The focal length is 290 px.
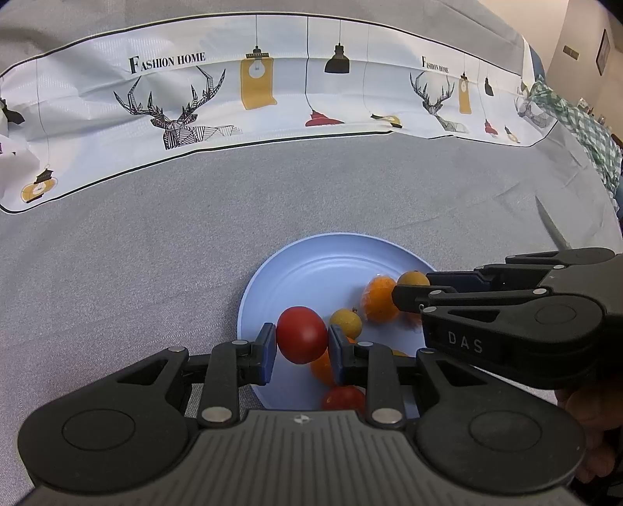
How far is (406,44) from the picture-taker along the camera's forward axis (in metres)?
0.499

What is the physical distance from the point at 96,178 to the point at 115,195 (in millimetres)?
62

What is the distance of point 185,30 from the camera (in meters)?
0.326

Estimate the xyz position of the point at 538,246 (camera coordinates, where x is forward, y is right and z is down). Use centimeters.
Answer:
(36.6, 39.2, -2.2)

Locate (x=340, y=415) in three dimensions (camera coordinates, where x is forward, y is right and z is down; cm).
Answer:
(6.1, 0.9, 3.7)

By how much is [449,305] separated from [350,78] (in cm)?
55.5

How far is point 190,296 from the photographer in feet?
0.768

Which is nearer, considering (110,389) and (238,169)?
(110,389)

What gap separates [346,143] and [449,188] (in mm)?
183

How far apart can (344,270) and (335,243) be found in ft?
0.089

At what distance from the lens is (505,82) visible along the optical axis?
72.4 centimetres

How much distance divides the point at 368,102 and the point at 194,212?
1.554ft

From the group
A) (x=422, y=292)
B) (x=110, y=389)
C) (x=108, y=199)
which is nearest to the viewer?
(x=110, y=389)

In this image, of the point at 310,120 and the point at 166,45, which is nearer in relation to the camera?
the point at 166,45

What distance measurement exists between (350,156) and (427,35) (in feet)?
1.555

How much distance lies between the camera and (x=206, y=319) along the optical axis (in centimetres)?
22.4

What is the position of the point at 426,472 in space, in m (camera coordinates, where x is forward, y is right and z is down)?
(0.041, 0.023, 0.041)

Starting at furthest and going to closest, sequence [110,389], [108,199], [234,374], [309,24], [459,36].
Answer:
[459,36] → [309,24] → [108,199] → [234,374] → [110,389]

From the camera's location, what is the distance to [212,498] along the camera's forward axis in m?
0.035

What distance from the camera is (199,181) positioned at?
326mm

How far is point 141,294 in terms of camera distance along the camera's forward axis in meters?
0.223

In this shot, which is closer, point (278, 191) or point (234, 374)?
point (234, 374)

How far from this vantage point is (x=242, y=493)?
38 mm
